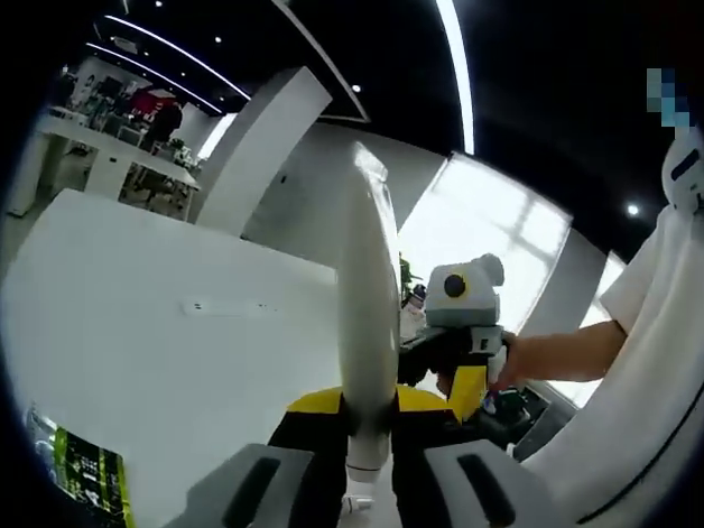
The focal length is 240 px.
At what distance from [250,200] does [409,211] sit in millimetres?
1897

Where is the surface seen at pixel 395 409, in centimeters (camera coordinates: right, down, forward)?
(1.7, 5.7, 8.0)

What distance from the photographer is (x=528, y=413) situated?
43.38 inches

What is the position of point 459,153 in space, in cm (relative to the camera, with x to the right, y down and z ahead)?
(130.5, -140.9, 250.3)

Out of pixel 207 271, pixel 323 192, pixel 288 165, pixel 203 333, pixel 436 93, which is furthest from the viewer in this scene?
pixel 288 165

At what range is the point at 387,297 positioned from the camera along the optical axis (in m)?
0.077

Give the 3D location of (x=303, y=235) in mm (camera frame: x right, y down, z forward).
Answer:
(-652, -377, 3110)

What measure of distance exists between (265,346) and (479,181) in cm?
279.9

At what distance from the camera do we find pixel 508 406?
46.84 inches

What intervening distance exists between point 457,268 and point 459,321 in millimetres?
53

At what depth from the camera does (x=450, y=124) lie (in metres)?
2.299

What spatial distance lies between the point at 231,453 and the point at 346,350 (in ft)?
0.858

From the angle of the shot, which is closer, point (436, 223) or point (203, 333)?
point (203, 333)

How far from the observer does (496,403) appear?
125.3cm

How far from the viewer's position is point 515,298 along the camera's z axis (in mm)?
2018

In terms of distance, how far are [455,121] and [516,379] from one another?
285.8 centimetres

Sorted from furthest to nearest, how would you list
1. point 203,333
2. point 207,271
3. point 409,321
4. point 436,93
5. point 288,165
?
point 288,165
point 436,93
point 409,321
point 207,271
point 203,333

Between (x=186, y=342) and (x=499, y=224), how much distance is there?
2.738 metres

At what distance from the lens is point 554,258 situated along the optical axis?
6.170 ft

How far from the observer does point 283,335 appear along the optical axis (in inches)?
20.89

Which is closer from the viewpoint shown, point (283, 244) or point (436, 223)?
point (436, 223)

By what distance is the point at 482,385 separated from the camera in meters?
0.124

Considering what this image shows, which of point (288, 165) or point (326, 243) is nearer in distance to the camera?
point (326, 243)
